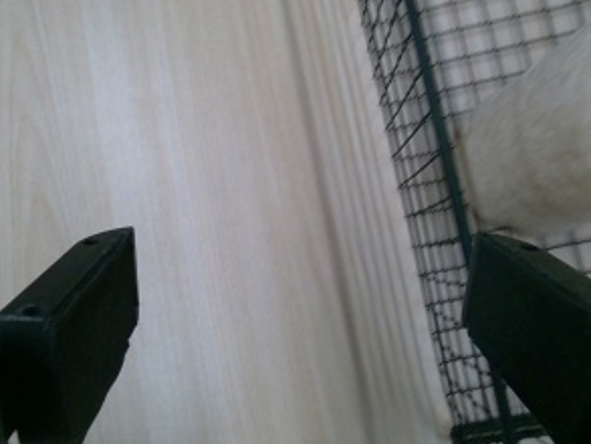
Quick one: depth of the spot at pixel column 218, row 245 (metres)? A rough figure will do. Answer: The spot at pixel column 218, row 245 sits about 0.20 m away.
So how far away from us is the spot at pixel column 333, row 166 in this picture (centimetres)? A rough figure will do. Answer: I'd estimate 21 cm.
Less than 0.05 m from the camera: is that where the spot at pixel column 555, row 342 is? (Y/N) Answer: N
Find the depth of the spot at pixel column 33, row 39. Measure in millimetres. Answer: Approximately 215 mm.
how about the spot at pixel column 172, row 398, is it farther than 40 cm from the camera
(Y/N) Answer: N
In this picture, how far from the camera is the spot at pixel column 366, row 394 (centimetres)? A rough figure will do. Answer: Depth: 20 cm.
